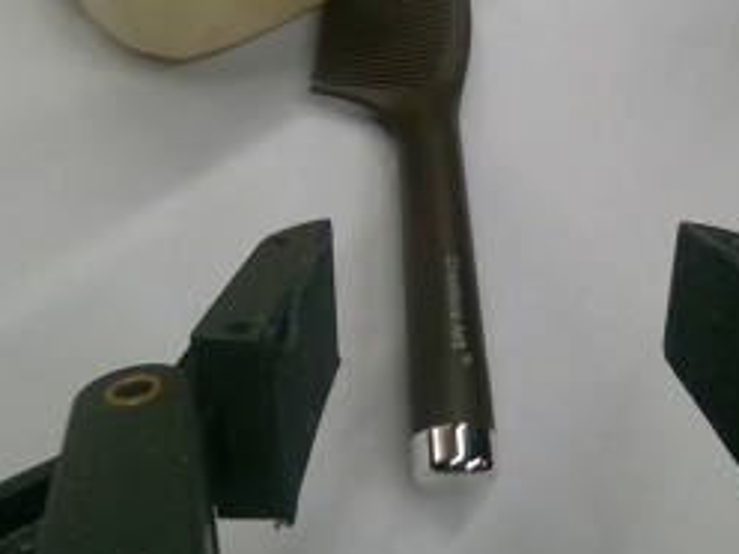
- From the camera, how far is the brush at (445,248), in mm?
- 161 millimeters
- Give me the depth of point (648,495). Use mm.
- 161 millimeters
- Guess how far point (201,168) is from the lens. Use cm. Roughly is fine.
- 18 centimeters
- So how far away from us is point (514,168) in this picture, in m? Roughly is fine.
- 0.20 meters
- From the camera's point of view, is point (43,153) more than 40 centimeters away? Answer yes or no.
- no
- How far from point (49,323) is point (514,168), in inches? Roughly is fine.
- 5 inches
